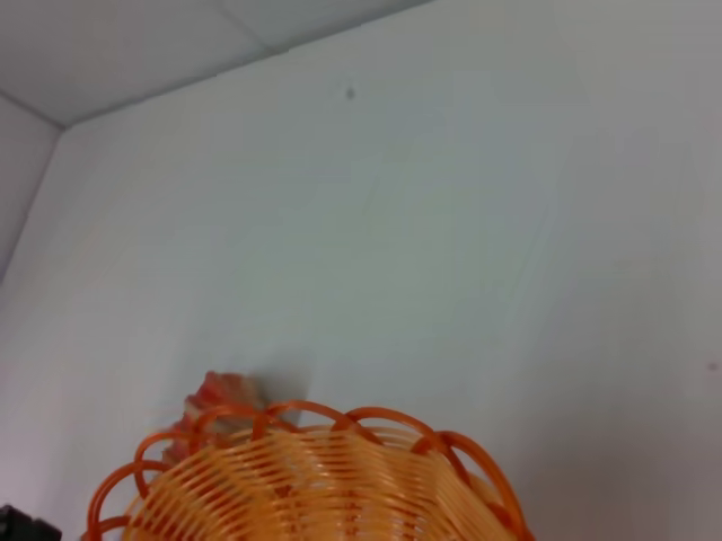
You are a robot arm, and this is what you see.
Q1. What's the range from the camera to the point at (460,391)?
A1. That's 32 centimeters.

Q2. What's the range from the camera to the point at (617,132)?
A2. That's 31 centimeters.

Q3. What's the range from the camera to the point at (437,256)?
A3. That's 36 centimeters.

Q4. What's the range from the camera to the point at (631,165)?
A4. That's 30 centimeters.

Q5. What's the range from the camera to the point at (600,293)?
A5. That's 29 centimeters.

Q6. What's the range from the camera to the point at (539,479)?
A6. That's 28 centimeters.

